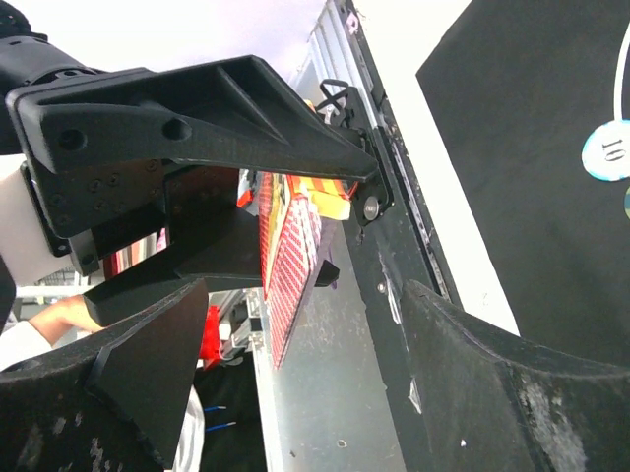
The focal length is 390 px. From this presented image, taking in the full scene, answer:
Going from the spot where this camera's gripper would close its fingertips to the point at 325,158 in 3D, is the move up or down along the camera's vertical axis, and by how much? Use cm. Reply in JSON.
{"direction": "up", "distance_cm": 5.1}

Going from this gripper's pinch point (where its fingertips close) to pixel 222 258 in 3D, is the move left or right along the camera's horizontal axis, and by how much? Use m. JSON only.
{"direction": "left", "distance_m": 0.044}

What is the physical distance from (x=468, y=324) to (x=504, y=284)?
26.3 centimetres

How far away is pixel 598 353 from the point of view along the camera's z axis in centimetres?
26.3

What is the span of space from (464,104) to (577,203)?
15.0 cm

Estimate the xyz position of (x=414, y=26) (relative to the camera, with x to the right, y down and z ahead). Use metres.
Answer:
(0.112, -0.247, 0.443)

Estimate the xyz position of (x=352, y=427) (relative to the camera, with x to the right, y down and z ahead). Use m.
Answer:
(0.047, 0.256, 0.520)

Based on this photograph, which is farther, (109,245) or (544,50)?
(544,50)

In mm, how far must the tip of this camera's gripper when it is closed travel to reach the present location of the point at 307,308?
516

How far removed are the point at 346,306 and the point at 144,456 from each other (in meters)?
0.462

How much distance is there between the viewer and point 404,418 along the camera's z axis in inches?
16.93

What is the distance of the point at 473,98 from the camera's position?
0.365 meters

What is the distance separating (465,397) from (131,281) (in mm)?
155

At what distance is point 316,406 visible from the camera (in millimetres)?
613

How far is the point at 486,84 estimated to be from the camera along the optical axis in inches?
13.89

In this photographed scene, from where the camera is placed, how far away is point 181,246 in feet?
0.664

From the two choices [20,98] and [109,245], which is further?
[109,245]

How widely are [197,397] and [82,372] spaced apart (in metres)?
1.045

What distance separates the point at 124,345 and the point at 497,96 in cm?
36.0

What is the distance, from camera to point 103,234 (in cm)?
18.4

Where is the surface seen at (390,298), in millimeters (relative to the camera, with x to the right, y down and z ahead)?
(86, 71, 459)

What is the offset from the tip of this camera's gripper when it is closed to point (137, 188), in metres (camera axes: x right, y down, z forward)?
(-0.074, -0.042, 0.020)

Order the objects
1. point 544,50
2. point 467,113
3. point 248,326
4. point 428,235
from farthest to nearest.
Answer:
point 248,326, point 428,235, point 467,113, point 544,50

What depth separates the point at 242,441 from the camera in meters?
0.983

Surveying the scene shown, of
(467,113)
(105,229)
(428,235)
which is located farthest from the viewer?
(428,235)

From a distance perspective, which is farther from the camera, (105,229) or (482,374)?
(105,229)

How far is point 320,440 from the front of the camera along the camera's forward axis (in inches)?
23.59
